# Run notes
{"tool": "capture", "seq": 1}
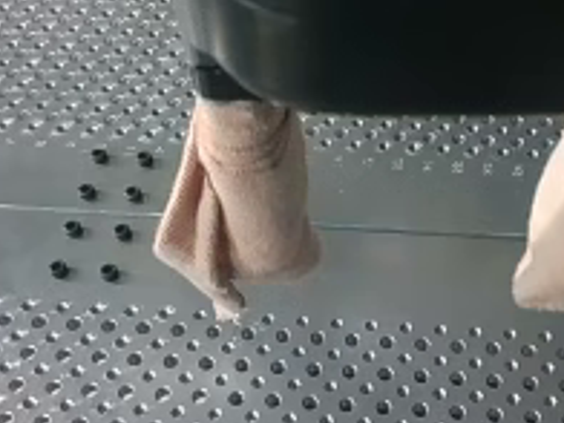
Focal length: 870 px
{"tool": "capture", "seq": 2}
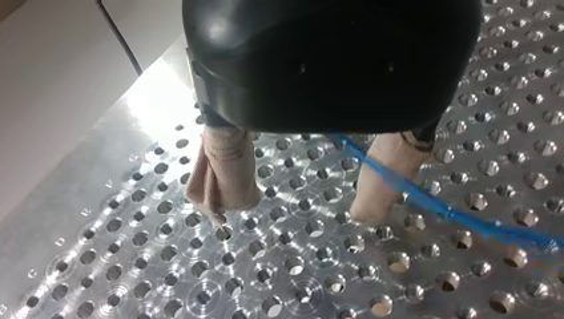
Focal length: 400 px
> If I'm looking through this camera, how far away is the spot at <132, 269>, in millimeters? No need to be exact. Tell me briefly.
Looks like 198 mm.
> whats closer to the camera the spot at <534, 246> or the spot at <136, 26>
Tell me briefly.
The spot at <534, 246>, it seems.
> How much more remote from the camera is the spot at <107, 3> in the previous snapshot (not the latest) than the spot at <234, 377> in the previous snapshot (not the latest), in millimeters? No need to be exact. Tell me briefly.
Just about 207 mm.
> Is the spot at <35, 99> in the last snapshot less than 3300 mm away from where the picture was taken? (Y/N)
Y
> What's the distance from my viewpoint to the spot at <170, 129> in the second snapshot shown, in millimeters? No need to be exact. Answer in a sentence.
I'd say 252 mm.
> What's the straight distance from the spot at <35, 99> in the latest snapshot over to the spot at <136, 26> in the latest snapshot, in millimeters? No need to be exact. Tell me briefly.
~494 mm
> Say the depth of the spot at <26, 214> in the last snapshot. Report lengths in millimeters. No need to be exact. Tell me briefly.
Depth: 235 mm.
